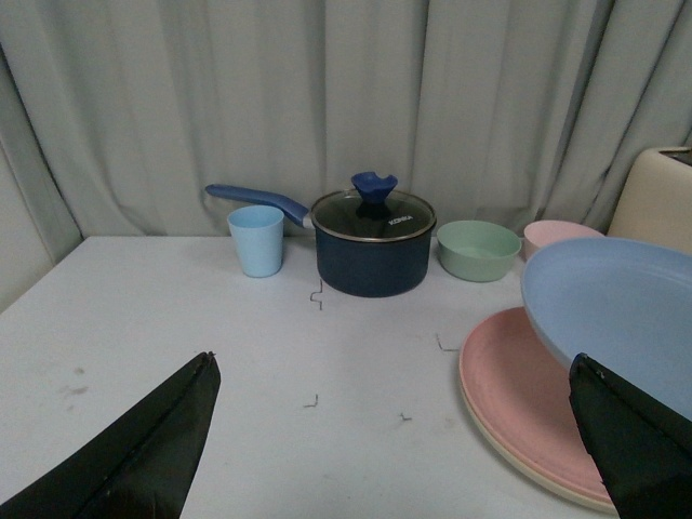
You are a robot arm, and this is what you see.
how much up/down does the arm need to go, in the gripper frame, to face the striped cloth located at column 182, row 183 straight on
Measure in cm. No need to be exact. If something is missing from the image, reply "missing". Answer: missing
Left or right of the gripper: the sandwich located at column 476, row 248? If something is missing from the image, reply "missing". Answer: missing
